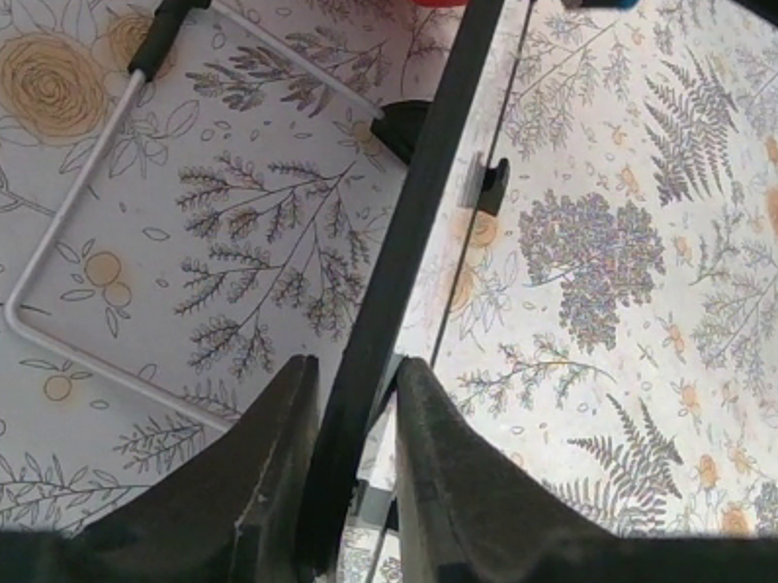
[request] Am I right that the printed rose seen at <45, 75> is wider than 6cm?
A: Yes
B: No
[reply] B
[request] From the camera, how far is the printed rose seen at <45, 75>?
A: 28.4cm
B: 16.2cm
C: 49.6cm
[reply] A
